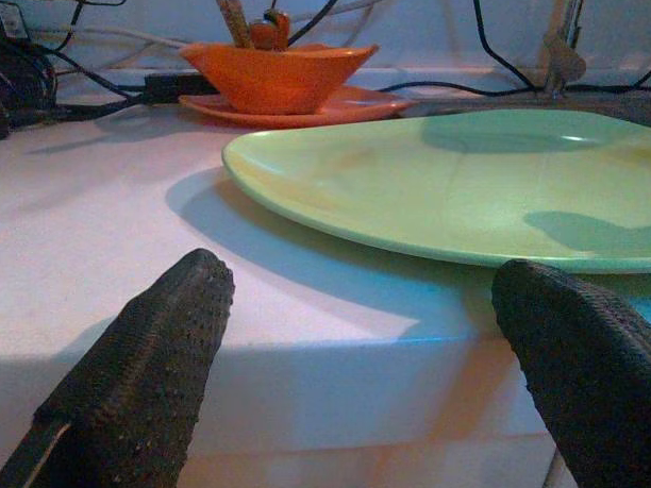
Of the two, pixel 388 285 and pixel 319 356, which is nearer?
pixel 319 356

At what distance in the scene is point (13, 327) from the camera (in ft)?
0.374

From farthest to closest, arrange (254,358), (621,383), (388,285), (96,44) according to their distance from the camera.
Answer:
(96,44), (388,285), (254,358), (621,383)

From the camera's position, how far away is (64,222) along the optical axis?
18.6 cm

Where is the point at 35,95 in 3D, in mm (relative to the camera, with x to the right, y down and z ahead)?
(-292, -150, 425)

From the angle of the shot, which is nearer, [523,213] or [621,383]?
[621,383]

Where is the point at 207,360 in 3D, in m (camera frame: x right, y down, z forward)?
(-0.024, 0.024, 0.085)

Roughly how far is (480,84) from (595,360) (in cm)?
62.9

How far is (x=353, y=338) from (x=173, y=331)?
4.8cm

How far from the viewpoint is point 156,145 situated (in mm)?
329

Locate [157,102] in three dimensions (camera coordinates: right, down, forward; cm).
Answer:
(-19.0, -16.0, 48.2)

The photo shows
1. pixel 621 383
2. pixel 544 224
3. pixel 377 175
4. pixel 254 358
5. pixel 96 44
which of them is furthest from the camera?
pixel 96 44

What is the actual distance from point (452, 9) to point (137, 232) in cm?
56.4

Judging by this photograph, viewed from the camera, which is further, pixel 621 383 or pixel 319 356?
pixel 319 356

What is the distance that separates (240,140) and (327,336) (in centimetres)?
15.1

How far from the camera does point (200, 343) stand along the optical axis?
8.1cm

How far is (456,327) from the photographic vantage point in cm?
10.6

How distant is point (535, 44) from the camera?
59.7 centimetres

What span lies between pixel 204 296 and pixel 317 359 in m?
0.035

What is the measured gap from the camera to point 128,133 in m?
0.373

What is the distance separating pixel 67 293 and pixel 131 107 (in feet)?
1.326

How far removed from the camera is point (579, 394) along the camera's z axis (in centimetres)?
6.9

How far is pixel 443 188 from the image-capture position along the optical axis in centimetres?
19.7
